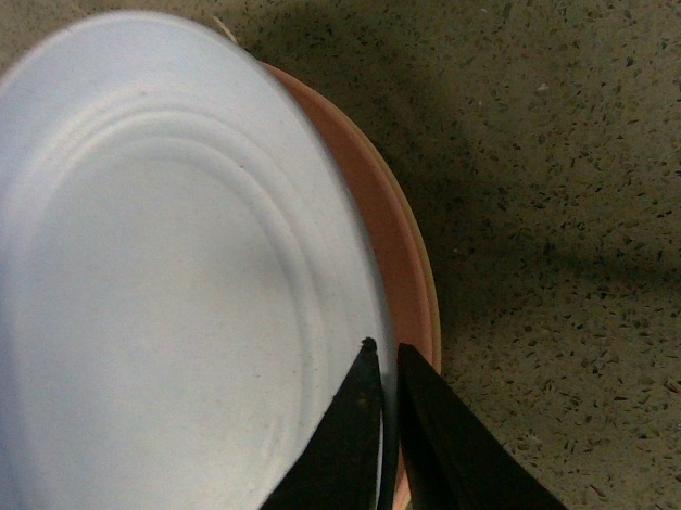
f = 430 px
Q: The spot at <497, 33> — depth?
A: roughly 156 mm
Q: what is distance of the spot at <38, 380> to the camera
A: roughly 172 mm
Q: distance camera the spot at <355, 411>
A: roughly 75 mm
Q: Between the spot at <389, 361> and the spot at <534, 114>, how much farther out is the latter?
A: roughly 63 mm
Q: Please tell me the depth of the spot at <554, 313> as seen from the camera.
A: roughly 142 mm
